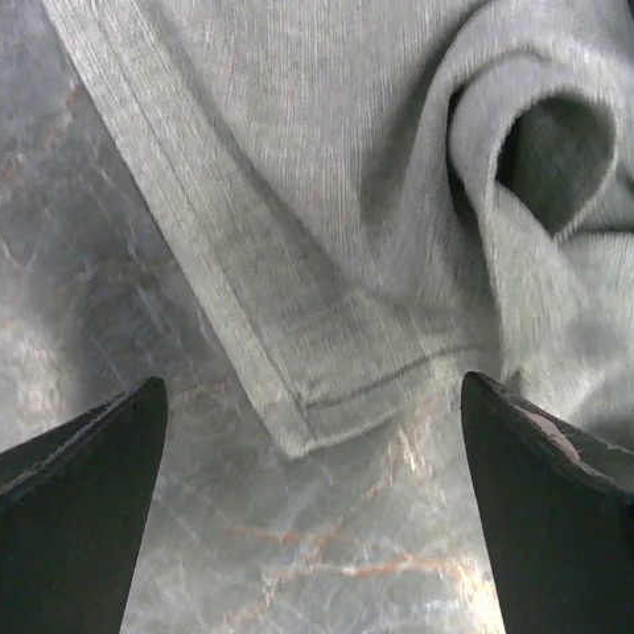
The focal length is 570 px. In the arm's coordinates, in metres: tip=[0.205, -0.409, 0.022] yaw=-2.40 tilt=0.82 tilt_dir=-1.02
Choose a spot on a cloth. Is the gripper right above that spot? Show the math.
Cloth: at (458, 181)
Where the gripper would land: (302, 381)
Gap right in the picture ≈ 0.040 m
Gap up in the picture ≈ 0.054 m
Picture right, in the arm's axes = (cos(yaw), sin(yaw)) = (cos(-2.40), sin(-2.40)) = (-0.737, -0.675)
Picture up, in the arm's axes = (-sin(yaw), cos(yaw)) = (0.675, -0.737)
Move = gap right × picture right + gap up × picture up = 0.040 × (-0.737, -0.675) + 0.054 × (0.675, -0.737) = (0.007, -0.067) m
New position = tip + move = (0.205, -0.409) + (0.007, -0.067) = (0.212, -0.476) m
Length of the move = √(0.007² + (-0.067)²) = 0.067 m
Lined up (within 0.02 m)? 0.067 ≥ 0.02, so no
